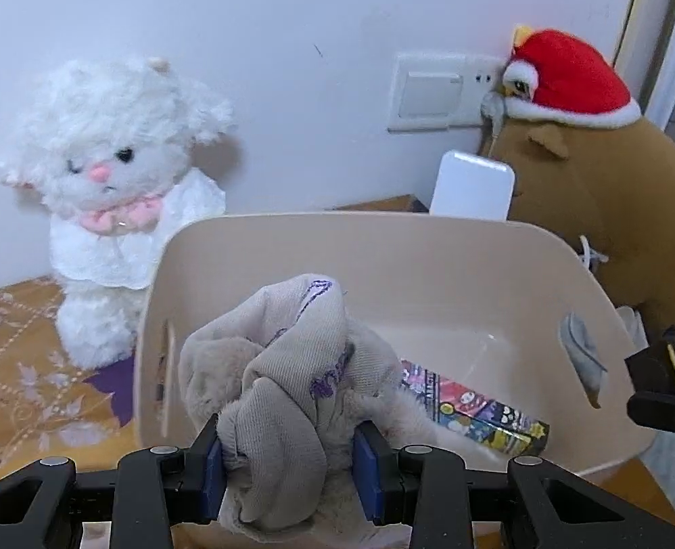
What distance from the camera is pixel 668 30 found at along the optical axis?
1.886 feet

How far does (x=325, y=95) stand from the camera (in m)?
0.465

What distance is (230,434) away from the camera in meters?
0.121

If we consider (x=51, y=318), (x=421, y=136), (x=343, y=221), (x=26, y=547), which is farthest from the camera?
(x=421, y=136)

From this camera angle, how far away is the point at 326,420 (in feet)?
0.428

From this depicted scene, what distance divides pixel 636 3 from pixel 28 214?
31.63 inches

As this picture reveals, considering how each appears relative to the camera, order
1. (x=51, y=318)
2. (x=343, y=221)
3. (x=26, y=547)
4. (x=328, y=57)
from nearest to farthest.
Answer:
1. (x=26, y=547)
2. (x=343, y=221)
3. (x=51, y=318)
4. (x=328, y=57)

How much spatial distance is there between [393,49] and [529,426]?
36.3 cm

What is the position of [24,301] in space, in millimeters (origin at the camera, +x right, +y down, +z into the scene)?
(-289, 21, 404)

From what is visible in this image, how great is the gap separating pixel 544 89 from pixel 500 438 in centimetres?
35.0

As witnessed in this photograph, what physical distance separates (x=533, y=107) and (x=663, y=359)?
35.4 centimetres

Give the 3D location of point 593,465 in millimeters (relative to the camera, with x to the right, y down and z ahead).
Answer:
(179, 126, 297)

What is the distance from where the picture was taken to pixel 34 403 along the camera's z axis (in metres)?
0.330

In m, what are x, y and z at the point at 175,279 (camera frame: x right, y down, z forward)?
(-0.105, 0.003, 0.316)

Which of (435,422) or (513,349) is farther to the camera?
(513,349)

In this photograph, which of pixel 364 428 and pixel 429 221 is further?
pixel 429 221

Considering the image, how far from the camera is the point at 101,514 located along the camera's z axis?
82mm

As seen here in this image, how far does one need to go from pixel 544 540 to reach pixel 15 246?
474 mm

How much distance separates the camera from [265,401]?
12.3 cm

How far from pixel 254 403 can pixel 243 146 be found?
37.8cm

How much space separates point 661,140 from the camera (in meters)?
0.462

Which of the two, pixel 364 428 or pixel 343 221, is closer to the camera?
pixel 364 428

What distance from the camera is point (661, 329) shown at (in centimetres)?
48.2
